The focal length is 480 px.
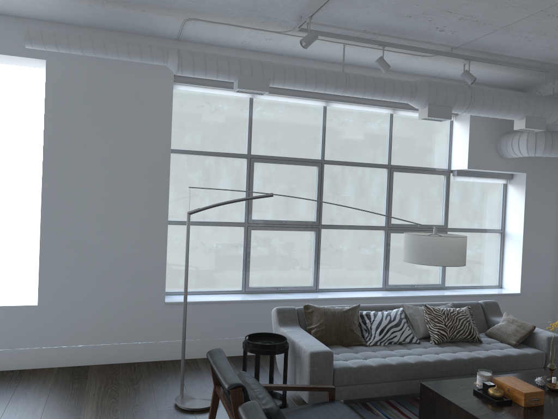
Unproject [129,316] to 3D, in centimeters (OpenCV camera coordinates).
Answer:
(-148, 105, 478)

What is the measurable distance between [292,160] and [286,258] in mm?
16441

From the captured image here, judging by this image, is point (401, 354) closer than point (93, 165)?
Yes

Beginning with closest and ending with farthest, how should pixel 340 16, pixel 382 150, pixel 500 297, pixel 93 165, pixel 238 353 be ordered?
pixel 340 16 → pixel 93 165 → pixel 238 353 → pixel 500 297 → pixel 382 150

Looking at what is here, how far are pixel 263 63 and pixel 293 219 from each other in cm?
1790

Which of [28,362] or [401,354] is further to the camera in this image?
[28,362]

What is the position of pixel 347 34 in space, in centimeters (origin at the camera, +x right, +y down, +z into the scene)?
(63, -162, 448)

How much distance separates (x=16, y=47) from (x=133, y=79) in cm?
104

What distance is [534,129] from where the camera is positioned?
215 inches

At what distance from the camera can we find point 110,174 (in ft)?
15.4

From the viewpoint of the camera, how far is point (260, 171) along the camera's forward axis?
20.8 metres

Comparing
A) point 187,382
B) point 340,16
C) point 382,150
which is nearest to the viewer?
point 340,16

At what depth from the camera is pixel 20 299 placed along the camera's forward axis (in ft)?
15.4

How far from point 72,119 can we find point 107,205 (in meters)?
0.87

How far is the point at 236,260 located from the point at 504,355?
16.4 metres

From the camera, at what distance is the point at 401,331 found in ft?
14.5

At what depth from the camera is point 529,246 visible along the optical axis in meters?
6.36

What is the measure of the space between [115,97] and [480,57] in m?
3.69

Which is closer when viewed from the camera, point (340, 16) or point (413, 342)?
point (340, 16)

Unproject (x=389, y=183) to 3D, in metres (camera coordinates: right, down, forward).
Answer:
(1.38, -0.33, 6.04)

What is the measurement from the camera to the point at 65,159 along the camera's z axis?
179 inches

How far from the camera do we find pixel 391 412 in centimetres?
386

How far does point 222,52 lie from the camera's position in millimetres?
4997
